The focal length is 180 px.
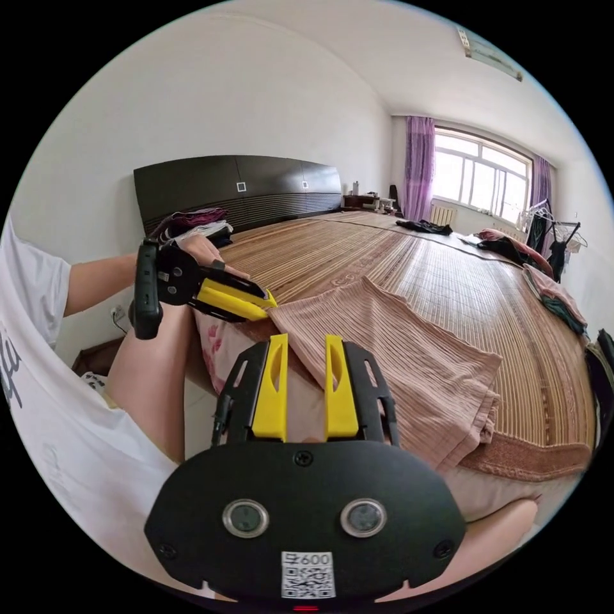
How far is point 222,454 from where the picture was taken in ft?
0.140

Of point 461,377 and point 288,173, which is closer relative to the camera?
point 461,377

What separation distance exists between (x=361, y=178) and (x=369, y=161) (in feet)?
1.430

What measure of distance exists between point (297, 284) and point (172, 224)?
0.637 meters

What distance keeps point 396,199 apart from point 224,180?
140.69 inches

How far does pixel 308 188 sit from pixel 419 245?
1.336 m

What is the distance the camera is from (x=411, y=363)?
242 mm

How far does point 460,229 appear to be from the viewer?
2.521m

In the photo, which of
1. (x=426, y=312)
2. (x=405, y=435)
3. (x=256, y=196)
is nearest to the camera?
(x=405, y=435)

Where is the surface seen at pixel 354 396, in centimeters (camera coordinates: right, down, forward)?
(2.0, 3.5, 7.2)

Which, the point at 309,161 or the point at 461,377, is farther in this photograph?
the point at 309,161

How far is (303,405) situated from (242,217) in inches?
53.24

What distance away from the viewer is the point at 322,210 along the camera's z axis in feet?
5.918

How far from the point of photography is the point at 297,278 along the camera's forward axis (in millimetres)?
491

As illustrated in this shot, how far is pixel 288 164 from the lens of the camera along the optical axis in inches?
50.94

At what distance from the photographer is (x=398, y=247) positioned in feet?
2.343

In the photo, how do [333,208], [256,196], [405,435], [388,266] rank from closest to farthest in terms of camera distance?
[405,435] → [388,266] → [256,196] → [333,208]

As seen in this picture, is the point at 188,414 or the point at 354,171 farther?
the point at 354,171

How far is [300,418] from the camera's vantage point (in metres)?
0.232

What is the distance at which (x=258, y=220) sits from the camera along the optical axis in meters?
1.276

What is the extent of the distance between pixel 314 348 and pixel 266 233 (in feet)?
2.844

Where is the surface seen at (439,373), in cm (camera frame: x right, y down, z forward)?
(20.0, 9.1, 22.1)

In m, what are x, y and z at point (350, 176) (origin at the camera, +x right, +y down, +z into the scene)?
(0.596, -1.929, 2.061)
